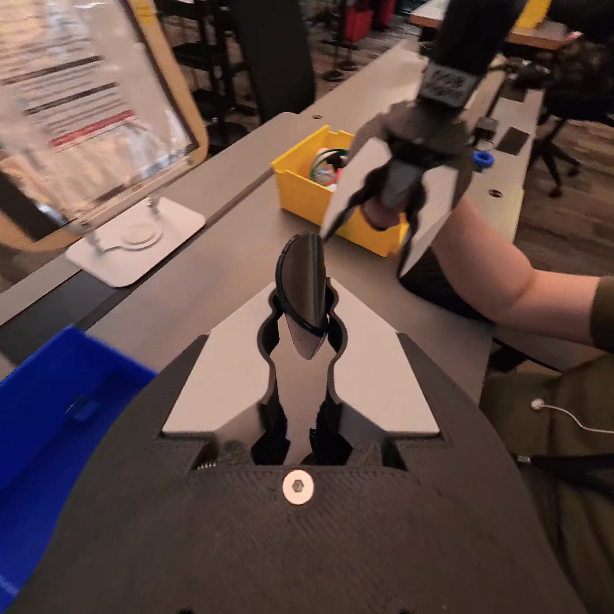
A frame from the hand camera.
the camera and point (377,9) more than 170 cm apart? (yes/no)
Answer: yes
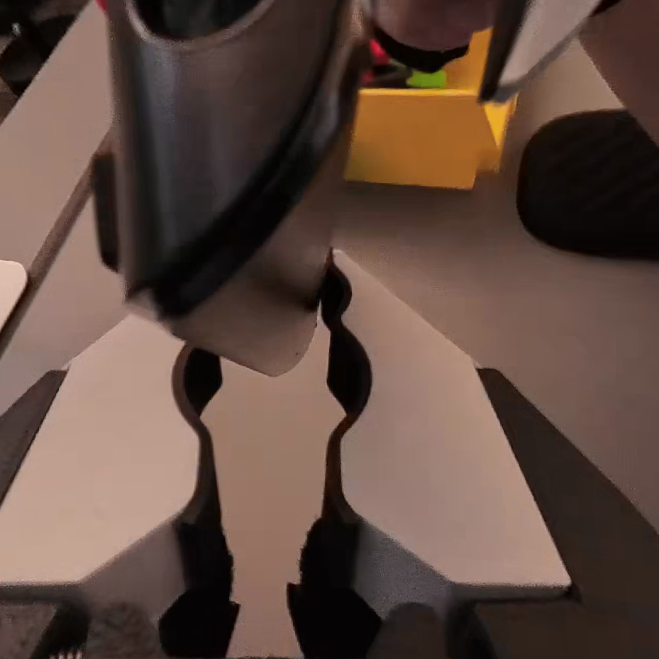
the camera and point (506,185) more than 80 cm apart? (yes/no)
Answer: no
